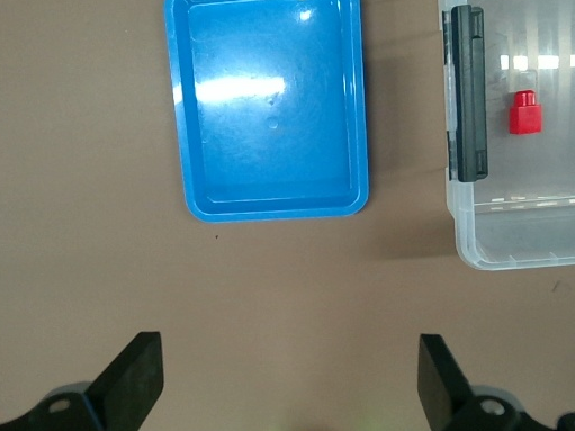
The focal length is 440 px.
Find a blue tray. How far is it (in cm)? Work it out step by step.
Location: (267, 72)
Edge pixels: (174, 101), (363, 90)
Apparent size = √((363 - 174)² + (101 - 90)²) = 189 px
True size ≈ 26.3 cm
Distance from the camera = focal length × true size / apparent size = 440 × 26.3 / 189 = 61.2 cm
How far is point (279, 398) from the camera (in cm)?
71.4
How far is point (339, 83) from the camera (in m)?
0.618
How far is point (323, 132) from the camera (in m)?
0.632
